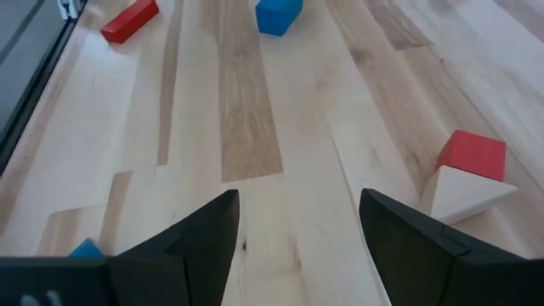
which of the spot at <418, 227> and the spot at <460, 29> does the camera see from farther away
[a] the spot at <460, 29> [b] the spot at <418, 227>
[a] the spot at <460, 29>
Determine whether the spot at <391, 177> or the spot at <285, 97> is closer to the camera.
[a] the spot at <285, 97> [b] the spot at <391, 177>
[b] the spot at <391, 177>
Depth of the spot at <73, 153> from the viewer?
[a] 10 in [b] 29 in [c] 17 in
[a] 10 in
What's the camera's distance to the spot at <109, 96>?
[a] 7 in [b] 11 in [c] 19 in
[b] 11 in
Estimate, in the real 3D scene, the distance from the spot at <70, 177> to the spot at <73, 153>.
1 in
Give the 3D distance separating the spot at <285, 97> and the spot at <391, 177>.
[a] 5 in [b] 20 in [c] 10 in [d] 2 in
[a] 5 in
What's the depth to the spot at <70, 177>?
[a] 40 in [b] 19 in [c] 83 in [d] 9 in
[d] 9 in
